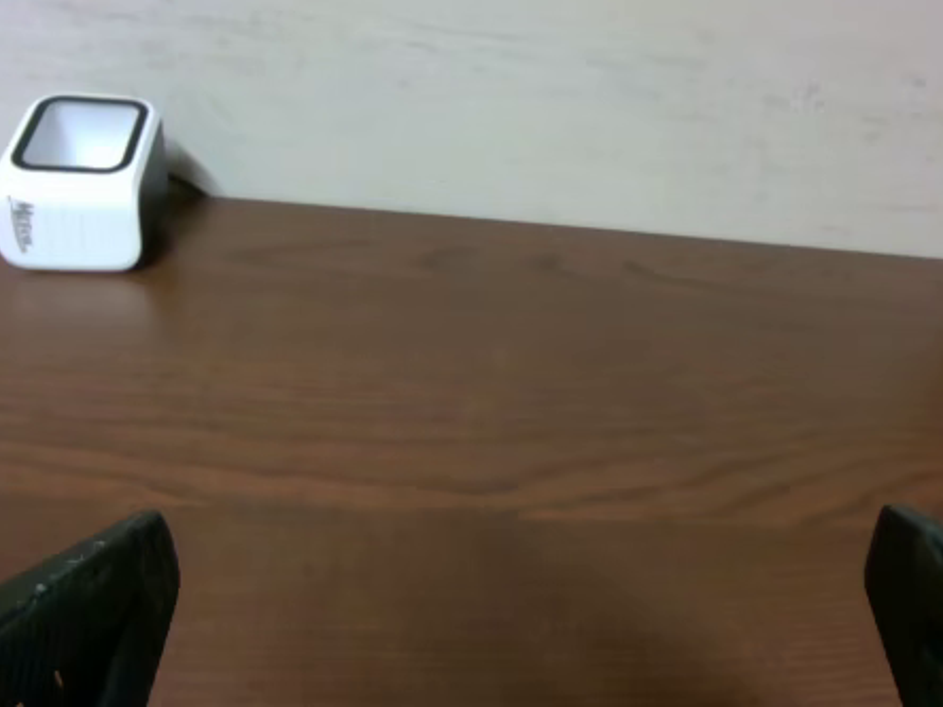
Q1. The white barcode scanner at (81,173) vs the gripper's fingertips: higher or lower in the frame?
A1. higher

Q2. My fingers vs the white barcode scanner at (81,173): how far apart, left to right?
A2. left 0.27 m

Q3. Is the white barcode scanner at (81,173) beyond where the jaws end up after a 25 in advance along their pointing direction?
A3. no

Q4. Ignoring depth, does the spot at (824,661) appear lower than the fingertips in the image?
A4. yes

